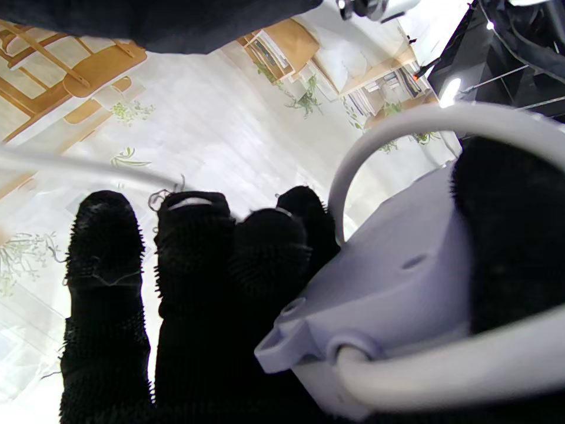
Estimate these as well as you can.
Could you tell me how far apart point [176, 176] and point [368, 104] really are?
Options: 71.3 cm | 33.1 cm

71.3 cm

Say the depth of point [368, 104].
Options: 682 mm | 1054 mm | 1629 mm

1054 mm

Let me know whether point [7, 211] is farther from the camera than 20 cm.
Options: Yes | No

Yes

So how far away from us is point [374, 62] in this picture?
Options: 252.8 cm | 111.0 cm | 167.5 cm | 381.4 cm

111.0 cm

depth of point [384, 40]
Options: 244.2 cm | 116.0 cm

116.0 cm

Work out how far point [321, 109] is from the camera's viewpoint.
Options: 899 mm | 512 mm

899 mm

